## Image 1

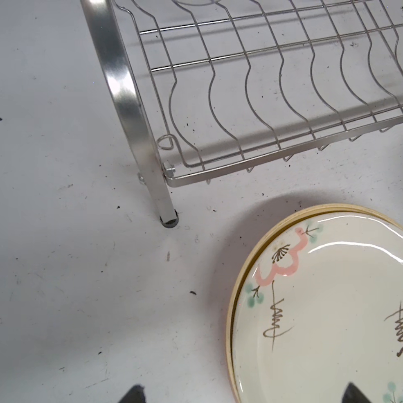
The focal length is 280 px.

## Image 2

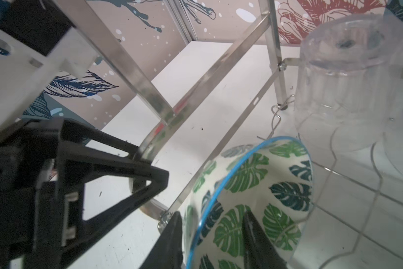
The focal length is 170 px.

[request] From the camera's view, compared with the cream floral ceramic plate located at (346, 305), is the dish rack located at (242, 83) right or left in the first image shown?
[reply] Left
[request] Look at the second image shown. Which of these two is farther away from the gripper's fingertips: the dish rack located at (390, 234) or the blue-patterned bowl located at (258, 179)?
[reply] The dish rack
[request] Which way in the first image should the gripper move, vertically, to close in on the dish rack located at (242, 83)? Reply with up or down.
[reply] Up
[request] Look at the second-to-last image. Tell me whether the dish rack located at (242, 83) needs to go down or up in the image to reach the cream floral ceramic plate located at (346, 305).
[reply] Down
